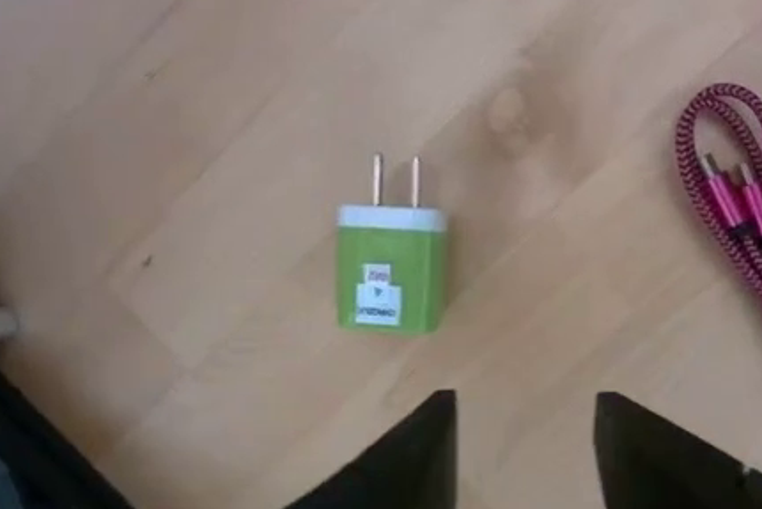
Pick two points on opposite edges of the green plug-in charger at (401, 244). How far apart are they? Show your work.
Physical size ≈ 3.1 cm
Edge pixels: (337, 243), (445, 246)
Apparent size = √((445 − 337)² + (246 − 243)²) = 108 px
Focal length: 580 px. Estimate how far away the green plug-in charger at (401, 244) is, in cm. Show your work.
Depth = focal length × physical size ÷ apparent size = 580 × 3.1 ÷ 108 = 16.6 cm
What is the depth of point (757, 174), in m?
0.19
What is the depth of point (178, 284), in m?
0.20
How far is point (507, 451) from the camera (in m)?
0.20
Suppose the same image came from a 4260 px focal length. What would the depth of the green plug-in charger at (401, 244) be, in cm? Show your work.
Depth = focal length × physical size ÷ apparent size = 4260 × 3.1 ÷ 108 = 122.3 cm
